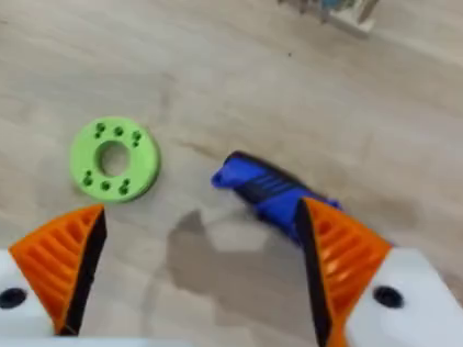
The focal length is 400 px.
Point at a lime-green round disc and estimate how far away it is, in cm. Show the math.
Location: (111, 130)
Edges: (70, 159), (159, 159)
Span in pixels = 159 − 70 = 89 px
Physical span ≈ 9.2 cm
Distance = focal length × physical span / span in pixels = 400 × 9.2 / 89 = 41.3 cm
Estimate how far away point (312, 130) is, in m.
0.41
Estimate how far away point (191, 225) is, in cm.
41.7
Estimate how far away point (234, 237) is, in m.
0.41
